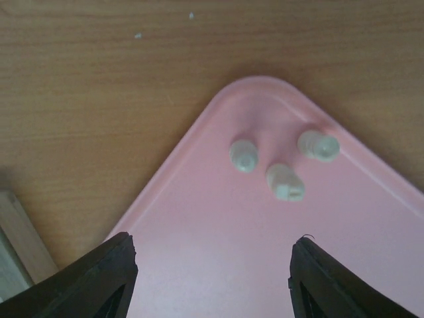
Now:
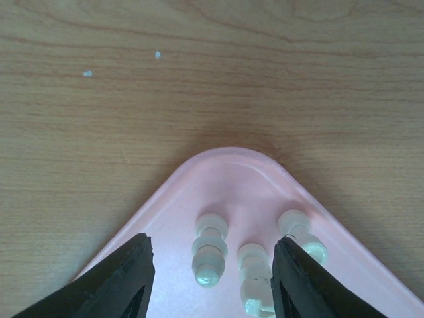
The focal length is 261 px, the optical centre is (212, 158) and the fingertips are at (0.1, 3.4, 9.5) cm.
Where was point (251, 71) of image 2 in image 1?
[264, 21]
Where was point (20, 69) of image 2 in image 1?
[87, 38]
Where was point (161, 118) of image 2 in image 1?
[197, 65]
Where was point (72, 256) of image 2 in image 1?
[128, 189]
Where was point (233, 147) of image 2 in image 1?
[256, 76]
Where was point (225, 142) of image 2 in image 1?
[249, 74]
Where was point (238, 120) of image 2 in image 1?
[257, 61]
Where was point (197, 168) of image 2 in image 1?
[227, 101]
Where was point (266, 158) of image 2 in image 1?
[284, 82]
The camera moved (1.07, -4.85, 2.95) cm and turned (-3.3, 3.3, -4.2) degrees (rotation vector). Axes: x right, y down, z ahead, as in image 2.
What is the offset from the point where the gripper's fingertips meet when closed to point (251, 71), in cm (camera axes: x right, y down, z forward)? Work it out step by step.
In image 1: (264, 21)
Lens distortion: small
With the camera's turn undone = (264, 21) rotated by (3.3, -3.3, 4.2) degrees = (261, 7)
Shift in y = 7 - 71 = -64 px
Pixels from centre = 7 - 158 = -151 px
Depth = (focal length * move down - pixels from centre * move ahead) / shift = (261 * (-4.85) - (-151) * 2.95) / (-64) = (-1265.85 - (-445.45)) / (-64) = -820.4 / (-64) = 12.8 cm
Right of the camera = (x - centre x) * depth / focal length = (251 - 212) * 12.8 / 261 = 1.9 cm
Down from the camera = (y - centre y) * depth / focal length = (71 - 158) * 12.8 / 261 = -4.3 cm
From the fingertips = (right, down, depth) - fingertips = (1.9, -4.3, 12.8) - (0.1, 3.4, 9.5) = (1.8, -7.7, 3.3) cm
Between the fingers? no
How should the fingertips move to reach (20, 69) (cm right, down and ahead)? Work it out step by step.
In image 1: (87, 38)
Lens distortion: small
With the camera's turn undone = (87, 38) rotated by (3.3, -3.3, 4.2) degrees = (74, 5)
Shift in y = 5 - 69 = -64 px
Pixels from centre = 5 - 158 = -153 px
Depth = (focal length * move down - pixels from centre * move ahead) / shift = (261 * (-4.85) - (-153) * 2.95) / (-64) = (-1265.85 - (-451.35)) / (-64) = -814.5 / (-64) = 12.7 cm
Right of the camera ≈ -9.5 cm
Down from the camera ≈ -4.5 cm
From the fingertips = (right, down, depth) - fingertips = (-9.5, -4.5, 12.7) - (0.1, 3.4, 9.5) = (-9.6, -7.9, 3.2) cm
Between the fingers? no
